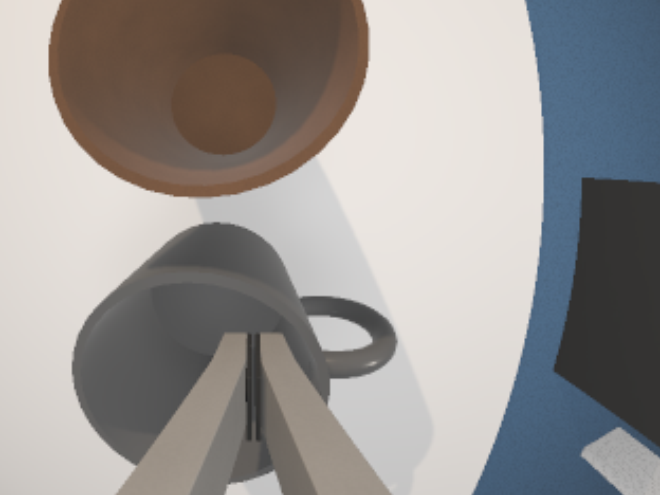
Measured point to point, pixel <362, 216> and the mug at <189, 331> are 11.5 cm apart.
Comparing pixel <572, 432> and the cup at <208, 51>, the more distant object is pixel <572, 432>.
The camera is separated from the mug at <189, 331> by 18.7 cm.
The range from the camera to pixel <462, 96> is 20.3 cm.
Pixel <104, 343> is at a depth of 10.8 cm.
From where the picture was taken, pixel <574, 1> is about 114.3 cm away.
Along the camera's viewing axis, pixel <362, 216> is 20.1 cm out.
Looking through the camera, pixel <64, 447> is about 18.8 cm away.
